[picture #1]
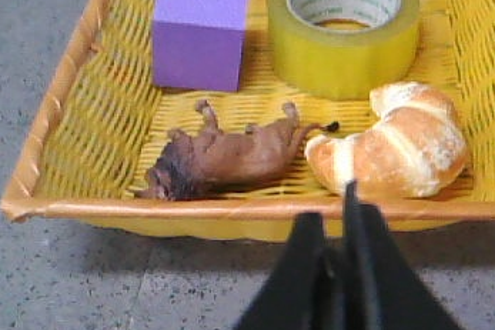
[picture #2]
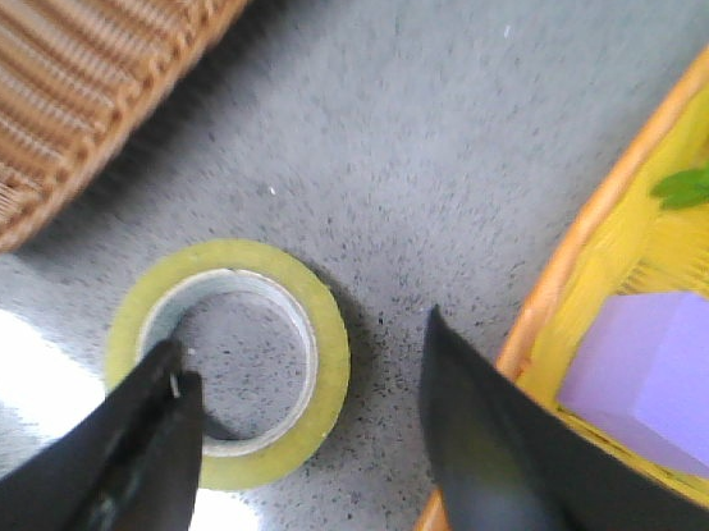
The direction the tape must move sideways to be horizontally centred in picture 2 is right.
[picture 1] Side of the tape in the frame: right.
